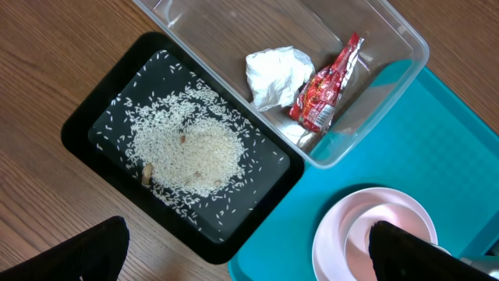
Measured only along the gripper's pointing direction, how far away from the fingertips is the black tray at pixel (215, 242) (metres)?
0.193m
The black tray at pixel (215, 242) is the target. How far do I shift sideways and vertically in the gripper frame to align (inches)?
2.0in to the left, then 8.7in down
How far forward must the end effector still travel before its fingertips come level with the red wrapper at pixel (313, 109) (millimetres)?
242mm
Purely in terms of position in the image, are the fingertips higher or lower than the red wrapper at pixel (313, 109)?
lower
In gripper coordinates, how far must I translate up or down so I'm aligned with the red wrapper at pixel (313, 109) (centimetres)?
3.5cm down
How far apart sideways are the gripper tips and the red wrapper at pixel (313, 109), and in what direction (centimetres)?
8.0cm to the right
